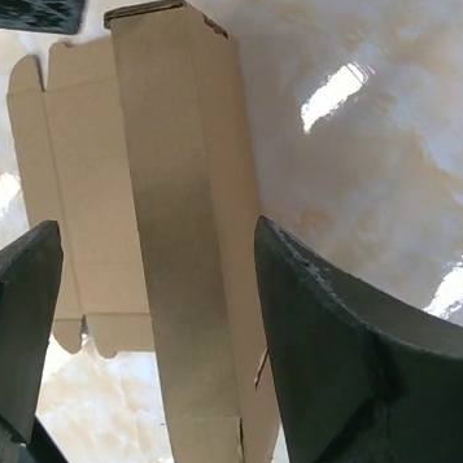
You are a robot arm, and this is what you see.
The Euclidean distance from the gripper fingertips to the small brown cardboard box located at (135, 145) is 27 millimetres.
